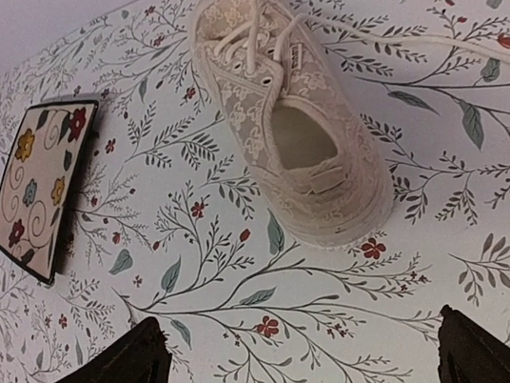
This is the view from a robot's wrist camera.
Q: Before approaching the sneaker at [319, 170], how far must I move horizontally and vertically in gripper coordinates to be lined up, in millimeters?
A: The alignment correction needed for the sneaker at [319, 170] in the gripper's own frame is 8 millimeters right and 29 millimeters up.
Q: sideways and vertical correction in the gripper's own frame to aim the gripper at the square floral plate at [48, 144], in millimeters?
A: It's 325 millimeters left and 24 millimeters down in the gripper's frame.
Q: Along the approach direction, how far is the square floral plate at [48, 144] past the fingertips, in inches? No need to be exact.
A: 10 inches in the pointing direction.
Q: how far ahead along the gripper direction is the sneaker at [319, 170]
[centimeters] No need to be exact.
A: 6 centimeters or so.
